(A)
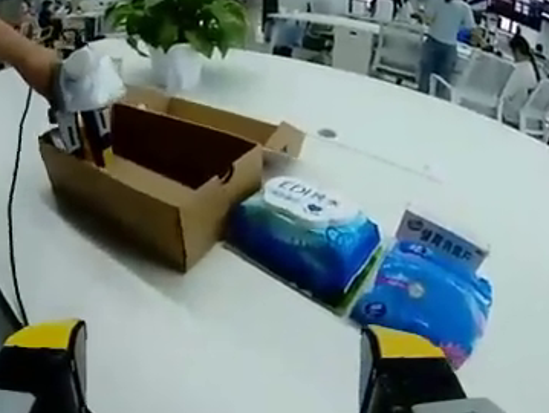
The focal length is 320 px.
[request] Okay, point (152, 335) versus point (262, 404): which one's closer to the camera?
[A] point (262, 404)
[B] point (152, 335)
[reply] A
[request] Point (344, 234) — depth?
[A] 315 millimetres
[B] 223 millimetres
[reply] A
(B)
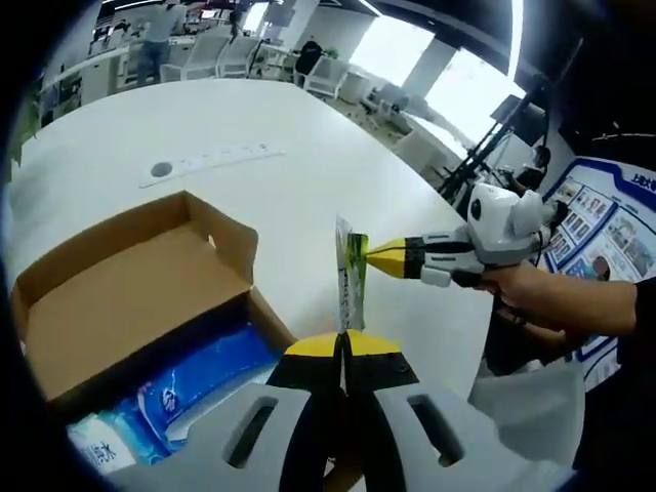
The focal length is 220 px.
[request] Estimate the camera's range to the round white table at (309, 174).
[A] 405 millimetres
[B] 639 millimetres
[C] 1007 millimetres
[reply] A
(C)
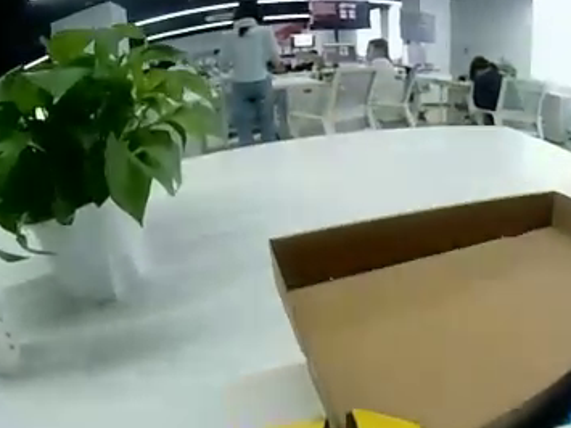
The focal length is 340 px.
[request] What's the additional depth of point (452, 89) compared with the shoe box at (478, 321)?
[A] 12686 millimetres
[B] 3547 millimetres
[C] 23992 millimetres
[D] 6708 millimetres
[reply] B
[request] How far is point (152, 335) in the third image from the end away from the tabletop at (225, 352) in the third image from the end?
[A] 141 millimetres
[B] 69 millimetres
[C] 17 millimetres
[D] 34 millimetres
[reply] B
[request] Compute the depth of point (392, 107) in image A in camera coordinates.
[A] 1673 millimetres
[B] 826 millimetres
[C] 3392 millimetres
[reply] B
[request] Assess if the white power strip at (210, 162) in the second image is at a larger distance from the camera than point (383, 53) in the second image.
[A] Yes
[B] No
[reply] B
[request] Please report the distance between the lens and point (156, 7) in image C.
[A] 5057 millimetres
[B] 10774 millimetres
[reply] A
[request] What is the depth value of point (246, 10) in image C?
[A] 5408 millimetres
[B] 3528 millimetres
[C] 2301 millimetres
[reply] C
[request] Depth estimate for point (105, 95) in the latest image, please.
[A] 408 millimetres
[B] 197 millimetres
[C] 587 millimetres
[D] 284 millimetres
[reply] D
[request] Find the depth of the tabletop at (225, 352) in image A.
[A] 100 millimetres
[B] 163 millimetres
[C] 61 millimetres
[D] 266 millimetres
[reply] D
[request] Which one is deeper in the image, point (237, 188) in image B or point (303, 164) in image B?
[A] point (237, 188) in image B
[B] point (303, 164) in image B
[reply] B
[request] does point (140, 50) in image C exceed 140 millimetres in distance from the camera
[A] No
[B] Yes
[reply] B
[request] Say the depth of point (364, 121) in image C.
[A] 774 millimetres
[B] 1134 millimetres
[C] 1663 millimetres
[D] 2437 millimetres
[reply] D
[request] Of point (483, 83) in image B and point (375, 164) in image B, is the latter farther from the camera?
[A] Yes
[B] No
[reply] B
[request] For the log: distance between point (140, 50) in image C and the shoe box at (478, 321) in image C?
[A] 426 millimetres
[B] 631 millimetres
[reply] A
